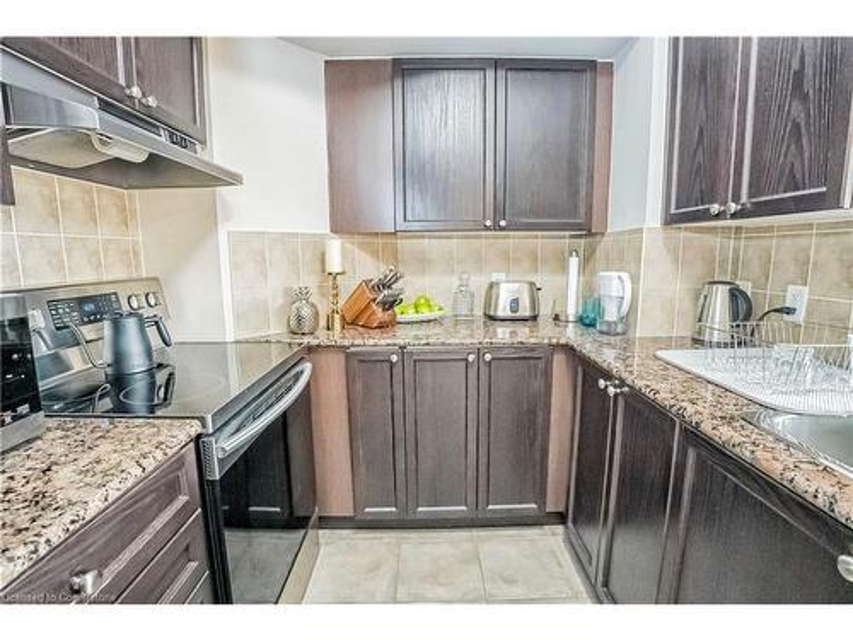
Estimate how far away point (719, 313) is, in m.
1.47
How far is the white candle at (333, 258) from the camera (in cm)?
181.7
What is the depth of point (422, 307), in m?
2.10
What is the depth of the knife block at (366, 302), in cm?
191.0
